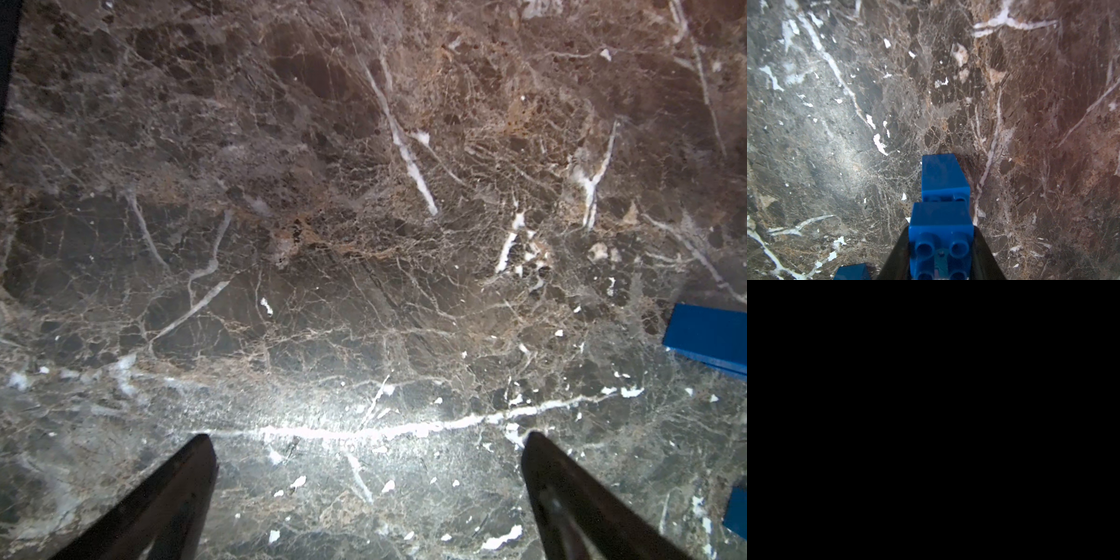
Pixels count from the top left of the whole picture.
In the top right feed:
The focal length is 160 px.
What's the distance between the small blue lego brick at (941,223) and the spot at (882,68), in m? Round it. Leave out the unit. 0.12
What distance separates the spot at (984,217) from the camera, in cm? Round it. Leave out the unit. 18
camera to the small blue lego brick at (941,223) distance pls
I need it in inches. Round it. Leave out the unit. 3
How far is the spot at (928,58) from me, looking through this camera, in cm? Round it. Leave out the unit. 13
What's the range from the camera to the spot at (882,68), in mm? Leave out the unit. 131
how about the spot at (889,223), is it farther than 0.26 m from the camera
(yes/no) no
